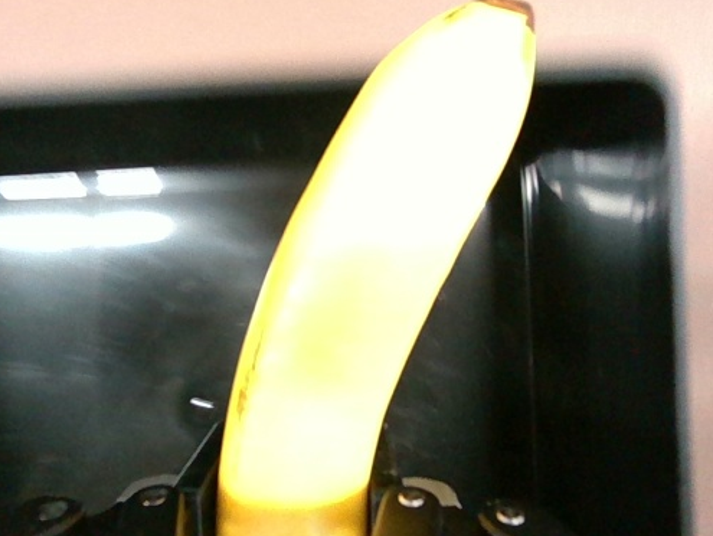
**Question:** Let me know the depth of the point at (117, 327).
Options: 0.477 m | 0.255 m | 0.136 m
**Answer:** 0.255 m

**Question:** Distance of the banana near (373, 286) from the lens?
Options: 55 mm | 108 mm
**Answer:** 108 mm

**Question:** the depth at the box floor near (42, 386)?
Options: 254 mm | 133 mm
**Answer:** 254 mm

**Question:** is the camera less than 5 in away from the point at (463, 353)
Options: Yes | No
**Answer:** No

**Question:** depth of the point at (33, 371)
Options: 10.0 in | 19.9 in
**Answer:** 10.0 in

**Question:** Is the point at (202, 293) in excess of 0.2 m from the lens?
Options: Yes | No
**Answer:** Yes

